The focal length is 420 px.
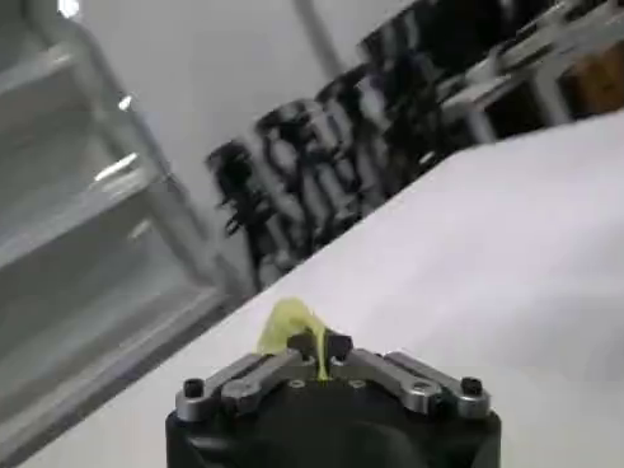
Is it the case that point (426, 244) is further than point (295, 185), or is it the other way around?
point (295, 185)

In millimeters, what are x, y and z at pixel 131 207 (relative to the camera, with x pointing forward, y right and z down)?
(1347, -591, -85)

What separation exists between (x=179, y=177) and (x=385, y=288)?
4.276 ft

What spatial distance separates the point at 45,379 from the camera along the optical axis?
1.16 m

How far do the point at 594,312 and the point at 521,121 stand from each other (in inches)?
69.21

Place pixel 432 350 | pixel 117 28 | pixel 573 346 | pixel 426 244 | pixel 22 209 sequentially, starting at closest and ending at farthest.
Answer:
pixel 573 346 < pixel 432 350 < pixel 426 244 < pixel 22 209 < pixel 117 28

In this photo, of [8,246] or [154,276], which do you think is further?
[154,276]

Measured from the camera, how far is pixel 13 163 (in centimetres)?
124.9

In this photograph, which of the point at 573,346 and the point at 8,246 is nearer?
the point at 573,346

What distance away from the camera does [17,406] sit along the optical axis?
104.8cm

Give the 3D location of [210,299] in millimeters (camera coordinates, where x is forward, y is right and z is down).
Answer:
(1089, -267, 172)

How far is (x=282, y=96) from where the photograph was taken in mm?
1856

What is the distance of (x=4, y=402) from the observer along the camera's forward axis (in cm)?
114.4

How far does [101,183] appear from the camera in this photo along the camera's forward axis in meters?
1.36

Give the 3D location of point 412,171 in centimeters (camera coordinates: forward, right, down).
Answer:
(147.3, 34.6, -21.7)

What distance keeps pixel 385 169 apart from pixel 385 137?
11.9 centimetres

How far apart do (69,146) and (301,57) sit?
3.538ft

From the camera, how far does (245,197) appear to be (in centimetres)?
128.9

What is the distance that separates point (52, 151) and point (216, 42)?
2.616ft

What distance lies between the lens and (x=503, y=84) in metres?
1.61

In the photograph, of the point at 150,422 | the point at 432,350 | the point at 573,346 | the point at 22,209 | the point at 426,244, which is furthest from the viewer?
the point at 22,209

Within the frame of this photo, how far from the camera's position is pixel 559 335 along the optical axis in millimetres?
280

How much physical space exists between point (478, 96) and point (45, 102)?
4.809 feet
